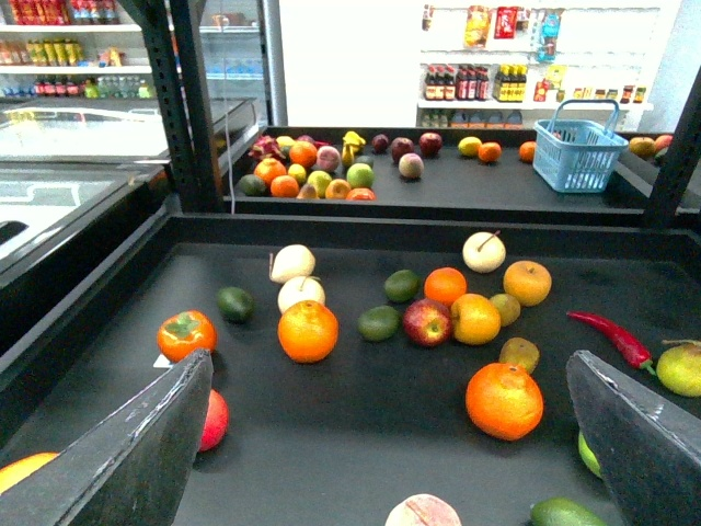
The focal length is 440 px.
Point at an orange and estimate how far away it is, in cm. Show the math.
Pixel: (502, 395)
Opposite edges: (466, 401), (542, 401)
Size in the image = 542 − 466 = 76 px
True size ≈ 9.6 cm
Depth = focal length × true size / size in the image = 440 × 9.6 / 76 = 55.6 cm
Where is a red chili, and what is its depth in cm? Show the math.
Pixel: (633, 351)
Opposite edges: (583, 312), (651, 365)
Size in the image = √((651 − 583)² + (365 − 312)²) = 86 px
True size ≈ 13.9 cm
Depth = focal length × true size / size in the image = 440 × 13.9 / 86 = 71.1 cm
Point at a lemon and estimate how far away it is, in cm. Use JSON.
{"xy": [468, 147], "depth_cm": 158.9}
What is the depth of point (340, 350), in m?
0.734
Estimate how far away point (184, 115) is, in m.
0.940
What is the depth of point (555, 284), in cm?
88.7
